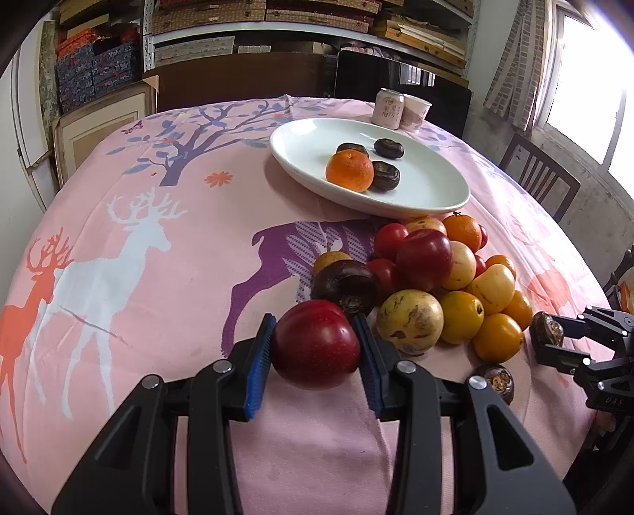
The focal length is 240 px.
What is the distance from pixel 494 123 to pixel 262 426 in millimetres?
1842

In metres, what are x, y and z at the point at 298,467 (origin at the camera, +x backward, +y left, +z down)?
(-0.091, 0.007, 0.105)

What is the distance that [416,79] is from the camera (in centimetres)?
98.6

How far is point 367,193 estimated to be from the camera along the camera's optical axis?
24.7 centimetres

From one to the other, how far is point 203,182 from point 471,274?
0.27 metres

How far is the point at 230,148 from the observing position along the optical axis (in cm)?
30.7

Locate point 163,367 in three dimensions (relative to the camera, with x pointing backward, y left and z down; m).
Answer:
(-0.115, 0.090, 0.063)

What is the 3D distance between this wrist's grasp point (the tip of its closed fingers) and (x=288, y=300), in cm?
3.7

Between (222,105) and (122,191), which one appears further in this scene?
(222,105)

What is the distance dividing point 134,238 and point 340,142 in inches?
12.04

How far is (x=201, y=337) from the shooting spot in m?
0.14

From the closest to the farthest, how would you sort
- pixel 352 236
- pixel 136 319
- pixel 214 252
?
pixel 136 319
pixel 214 252
pixel 352 236

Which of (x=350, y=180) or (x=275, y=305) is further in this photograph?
(x=350, y=180)

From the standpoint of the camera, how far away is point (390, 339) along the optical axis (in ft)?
0.43

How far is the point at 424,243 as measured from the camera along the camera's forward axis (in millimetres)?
136

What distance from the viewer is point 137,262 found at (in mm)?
161

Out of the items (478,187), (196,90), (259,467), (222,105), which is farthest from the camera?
(196,90)

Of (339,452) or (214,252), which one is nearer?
(339,452)

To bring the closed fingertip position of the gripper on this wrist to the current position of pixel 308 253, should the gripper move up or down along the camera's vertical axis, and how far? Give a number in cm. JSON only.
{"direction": "up", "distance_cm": 4.1}

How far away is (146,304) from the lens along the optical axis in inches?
5.50

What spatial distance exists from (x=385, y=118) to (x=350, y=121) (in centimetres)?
16.0

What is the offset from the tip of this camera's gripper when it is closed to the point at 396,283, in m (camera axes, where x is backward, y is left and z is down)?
(-0.023, -0.054, -0.020)

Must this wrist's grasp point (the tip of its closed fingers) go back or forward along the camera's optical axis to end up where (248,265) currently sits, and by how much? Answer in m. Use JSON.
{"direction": "forward", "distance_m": 0.048}

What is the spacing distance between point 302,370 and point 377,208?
149mm

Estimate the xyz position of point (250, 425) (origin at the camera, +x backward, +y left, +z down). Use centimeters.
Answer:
(-10.4, 3.3, 8.6)

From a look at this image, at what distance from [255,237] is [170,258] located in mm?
73

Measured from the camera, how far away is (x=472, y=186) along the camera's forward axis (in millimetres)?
324
